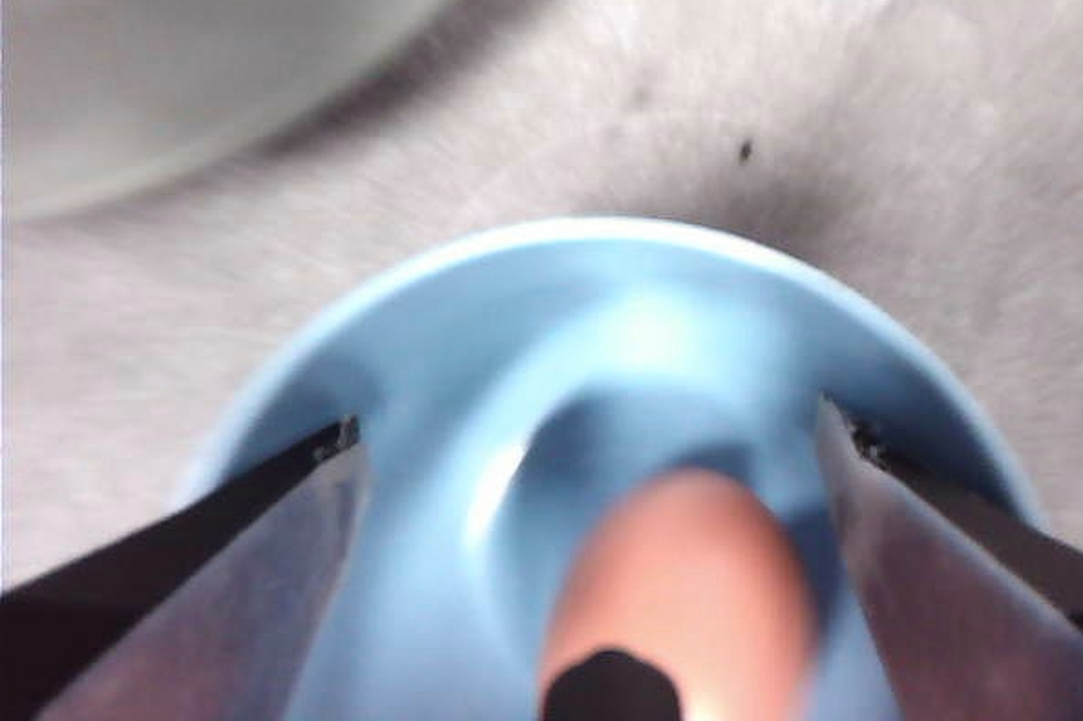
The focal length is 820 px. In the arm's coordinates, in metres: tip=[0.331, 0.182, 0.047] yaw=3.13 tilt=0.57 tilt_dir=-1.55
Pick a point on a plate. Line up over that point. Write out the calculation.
Plate: at (420, 393)
Spot straight below the gripper: (599, 440)
Offset right in the image ≈ -0.030 m
Offset up in the image ≈ 0.007 m
Image right, in the arm's axes = (cos(yaw), sin(yaw)) = (cos(3.13), sin(3.13)) = (-1.000, 0.012)
Image up, in the arm's axes = (-sin(yaw), cos(yaw)) = (-0.012, -1.000)
Move = offset right · image right + offset up · image up = -0.030 · (-1.000, 0.012) + 0.007 · (-0.012, -1.000) = (0.030, -0.007) m
Goal = tip + move = (0.331, 0.182) + (0.030, -0.007) = (0.361, 0.175) m
Length of the move = √(0.030² + (-0.007)²) = 0.031 m
Lined up to begin with (within 0.02 m)? 0.031 ≥ 0.02, so no
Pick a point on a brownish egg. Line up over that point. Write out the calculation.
Brownish egg: at (687, 595)
Spot straight below the gripper: (599, 440)
Offset right in the image ≈ 0.012 m
Offset up in the image ≈ -0.022 m
Image right, in the arm's axes = (cos(yaw), sin(yaw)) = (cos(3.13), sin(3.13)) = (-1.000, 0.012)
Image up, in the arm's axes = (-sin(yaw), cos(yaw)) = (-0.012, -1.000)
Move = offset right · image right + offset up · image up = 0.012 · (-1.000, 0.012) + (-0.022) · (-0.012, -1.000) = (-0.012, 0.022) m
Goal = tip + move = (0.331, 0.182) + (-0.012, 0.022) = (0.319, 0.204) m
Length of the move = √((-0.012)² + 0.022²) = 0.025 m
Lined up to begin with (within 0.02 m)? 0.025 ≥ 0.02, so no
